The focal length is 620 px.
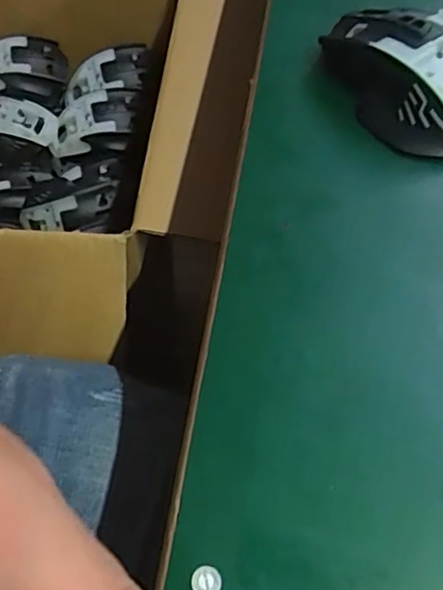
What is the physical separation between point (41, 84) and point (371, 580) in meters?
0.632

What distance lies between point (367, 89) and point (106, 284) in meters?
0.235

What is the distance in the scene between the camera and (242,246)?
294 mm

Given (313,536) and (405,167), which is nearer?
(313,536)

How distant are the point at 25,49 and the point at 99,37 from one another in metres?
0.089

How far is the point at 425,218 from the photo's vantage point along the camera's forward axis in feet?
0.984

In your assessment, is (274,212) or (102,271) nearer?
(274,212)

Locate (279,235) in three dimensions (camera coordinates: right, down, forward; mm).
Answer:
(27, -29, 297)

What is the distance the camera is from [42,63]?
0.685 m

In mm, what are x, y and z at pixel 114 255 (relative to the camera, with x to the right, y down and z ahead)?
(-80, -30, 454)

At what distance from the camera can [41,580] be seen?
0.113m

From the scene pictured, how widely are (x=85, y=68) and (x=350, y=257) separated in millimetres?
502

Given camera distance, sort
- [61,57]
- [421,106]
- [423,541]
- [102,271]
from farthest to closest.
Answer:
[61,57]
[102,271]
[421,106]
[423,541]

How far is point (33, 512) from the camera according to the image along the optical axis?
0.120m

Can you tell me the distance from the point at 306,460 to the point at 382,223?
0.396ft

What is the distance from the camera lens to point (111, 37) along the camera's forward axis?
0.709 meters

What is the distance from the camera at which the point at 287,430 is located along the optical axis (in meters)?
0.248

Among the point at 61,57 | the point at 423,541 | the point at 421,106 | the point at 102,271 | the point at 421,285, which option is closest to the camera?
the point at 423,541

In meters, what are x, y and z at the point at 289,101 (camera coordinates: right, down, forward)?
(0.039, -0.111, 0.354)

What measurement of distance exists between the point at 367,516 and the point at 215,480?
0.188 ft

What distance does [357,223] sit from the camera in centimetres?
29.8

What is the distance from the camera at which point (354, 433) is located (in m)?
0.247

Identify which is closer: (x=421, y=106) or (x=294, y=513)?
(x=294, y=513)
